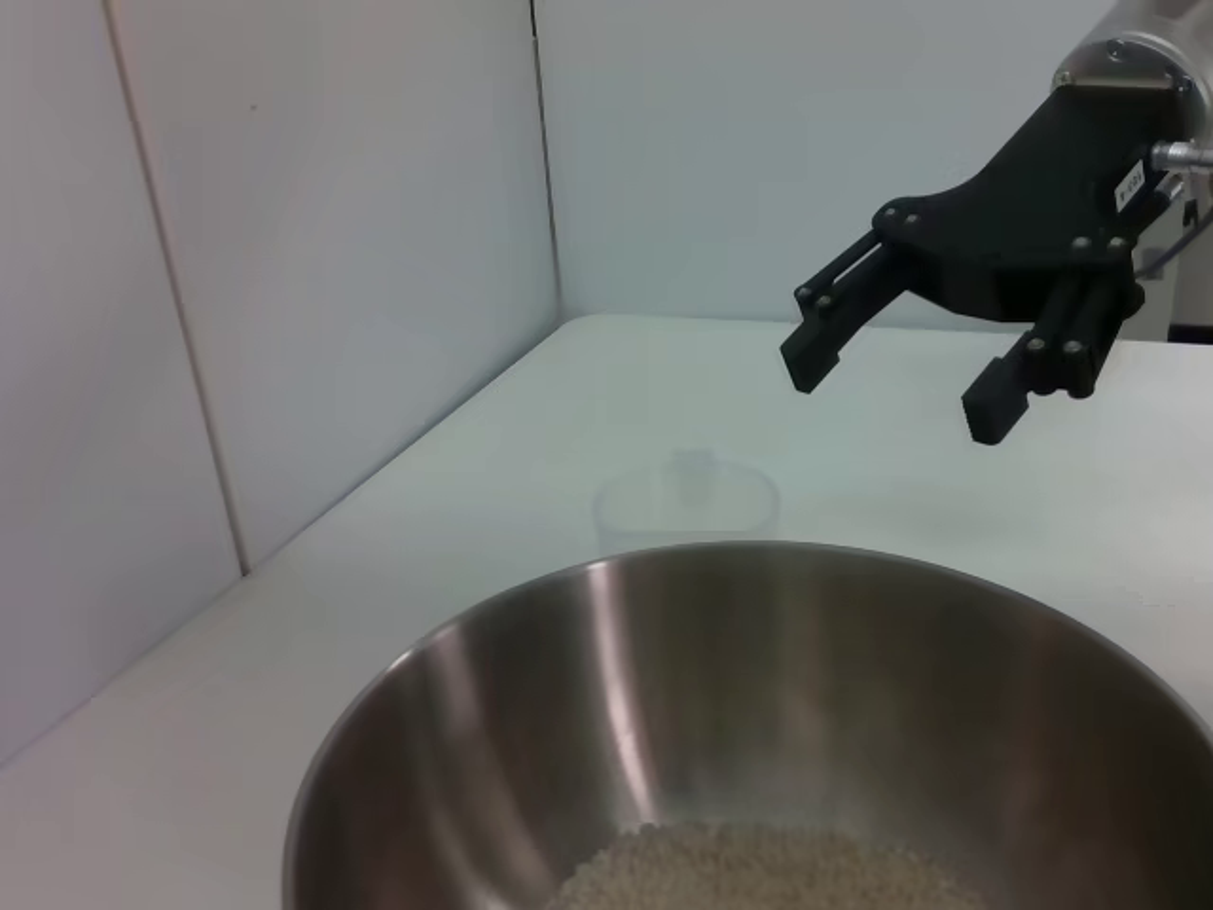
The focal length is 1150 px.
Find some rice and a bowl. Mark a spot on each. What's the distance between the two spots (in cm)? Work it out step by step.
Rice: at (679, 867), depth ≈ 36.2 cm
Bowl: at (882, 700), depth ≈ 36.6 cm
Offset across the image ≈ 8.2 cm
Depth offset = 36.6 - 36.2 = 0.4 cm
Straight-line distance = sqrt(offset across the image^2 + depth offset^2) = sqrt(8.2^2 + 0.4^2) = 8.2 cm
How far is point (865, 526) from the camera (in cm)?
55.9
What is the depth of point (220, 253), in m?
0.53
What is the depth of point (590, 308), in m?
0.89
